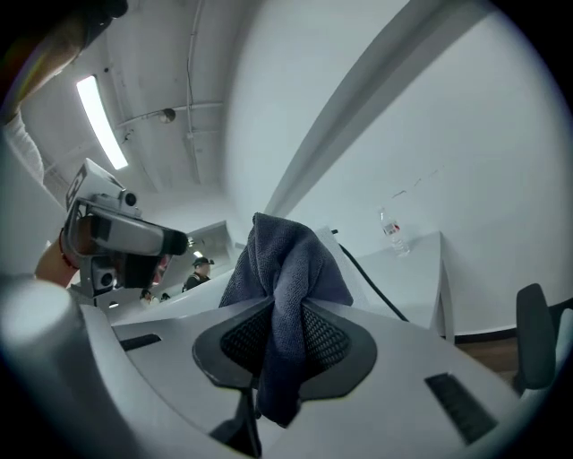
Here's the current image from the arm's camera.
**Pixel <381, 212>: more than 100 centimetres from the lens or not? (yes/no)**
no

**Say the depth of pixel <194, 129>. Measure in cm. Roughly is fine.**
145 centimetres, roughly.

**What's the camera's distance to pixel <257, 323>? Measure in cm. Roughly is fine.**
Its depth is about 8 centimetres.

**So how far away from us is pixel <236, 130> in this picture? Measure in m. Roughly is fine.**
Close to 1.24 metres.

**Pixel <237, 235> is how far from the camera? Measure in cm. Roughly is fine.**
The camera is 248 centimetres from pixel <237, 235>.

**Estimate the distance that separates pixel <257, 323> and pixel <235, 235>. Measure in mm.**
Just about 2578 millimetres.

